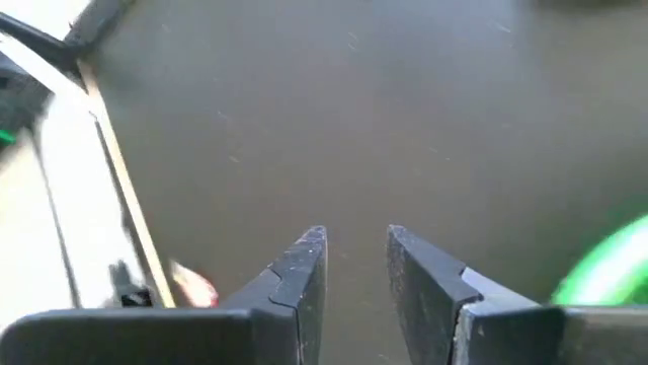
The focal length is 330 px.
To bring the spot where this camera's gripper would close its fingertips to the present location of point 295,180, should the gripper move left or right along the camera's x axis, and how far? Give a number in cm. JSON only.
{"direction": "left", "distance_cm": 4.6}

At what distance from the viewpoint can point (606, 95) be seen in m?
0.234

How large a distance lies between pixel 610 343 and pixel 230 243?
1.146ft

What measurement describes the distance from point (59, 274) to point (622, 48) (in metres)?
0.692

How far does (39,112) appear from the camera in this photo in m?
0.568

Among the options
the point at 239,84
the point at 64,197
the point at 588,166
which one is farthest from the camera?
the point at 64,197

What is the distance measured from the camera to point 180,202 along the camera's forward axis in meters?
0.393

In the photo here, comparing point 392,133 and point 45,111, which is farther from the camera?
point 45,111

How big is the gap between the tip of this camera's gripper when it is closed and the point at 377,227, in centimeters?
18.3

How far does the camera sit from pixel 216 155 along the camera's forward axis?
1.249 ft

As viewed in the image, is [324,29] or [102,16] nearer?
[324,29]

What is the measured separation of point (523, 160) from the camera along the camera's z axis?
0.249 m

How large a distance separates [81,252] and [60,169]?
153 millimetres

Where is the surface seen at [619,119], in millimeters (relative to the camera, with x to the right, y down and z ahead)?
(203, -45, 229)

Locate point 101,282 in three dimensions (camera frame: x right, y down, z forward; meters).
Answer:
(-0.305, 0.131, 0.432)

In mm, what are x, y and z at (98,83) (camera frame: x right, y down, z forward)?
(-361, -156, 506)

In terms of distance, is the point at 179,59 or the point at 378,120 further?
the point at 179,59

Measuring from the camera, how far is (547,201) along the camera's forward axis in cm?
23.9

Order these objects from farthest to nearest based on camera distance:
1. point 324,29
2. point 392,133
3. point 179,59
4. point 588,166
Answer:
point 179,59, point 324,29, point 392,133, point 588,166

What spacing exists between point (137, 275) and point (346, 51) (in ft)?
1.176

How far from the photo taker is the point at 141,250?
16.08 inches

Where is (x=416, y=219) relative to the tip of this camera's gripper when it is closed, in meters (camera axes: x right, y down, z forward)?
(0.062, 0.011, 0.167)

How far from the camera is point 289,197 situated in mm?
331

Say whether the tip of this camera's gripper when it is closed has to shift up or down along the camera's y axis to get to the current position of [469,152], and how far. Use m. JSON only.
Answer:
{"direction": "up", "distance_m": 0.044}

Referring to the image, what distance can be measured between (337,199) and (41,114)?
590mm

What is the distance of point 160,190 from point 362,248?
275 mm

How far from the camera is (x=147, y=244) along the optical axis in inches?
15.98
